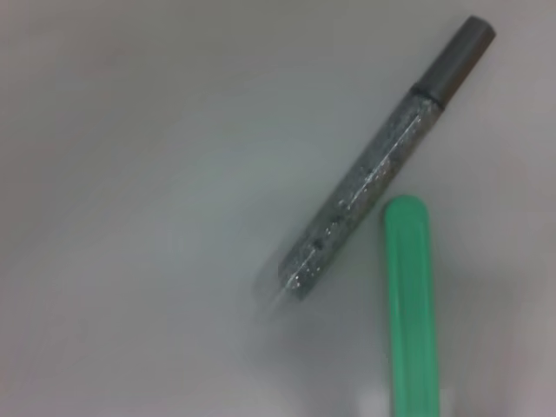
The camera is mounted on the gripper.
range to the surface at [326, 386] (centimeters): 18.7
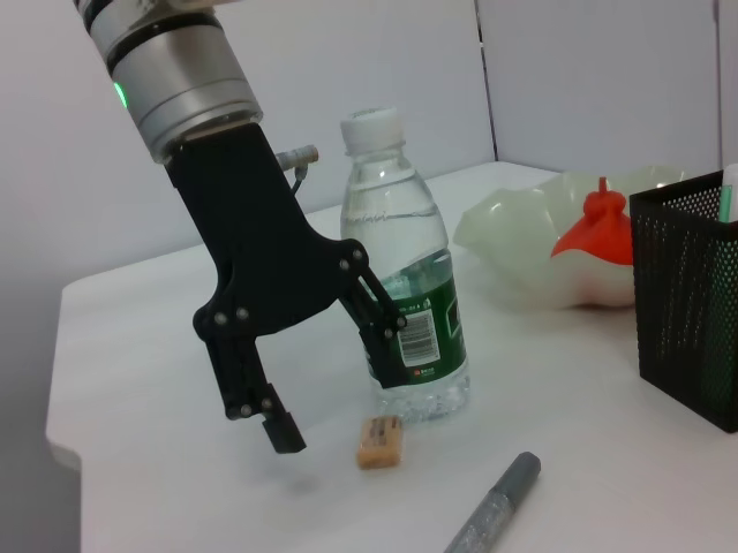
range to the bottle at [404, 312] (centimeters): 37.9
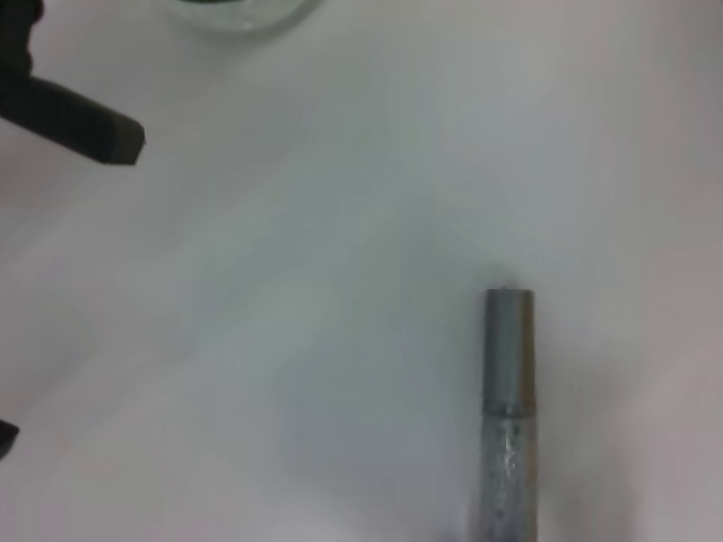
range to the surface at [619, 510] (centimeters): 18.4
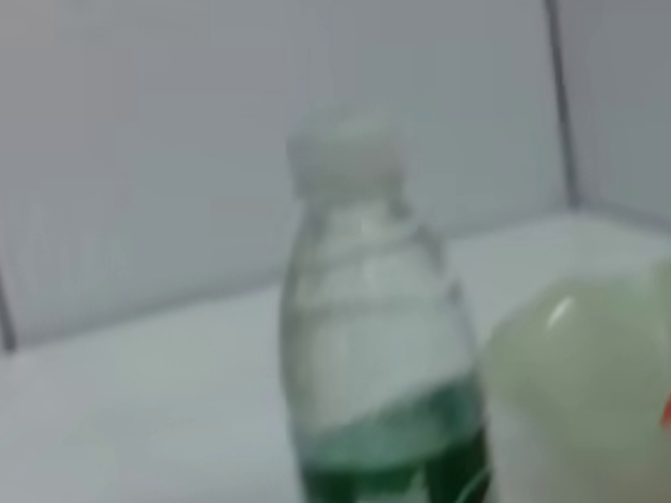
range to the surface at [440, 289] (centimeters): 41.1
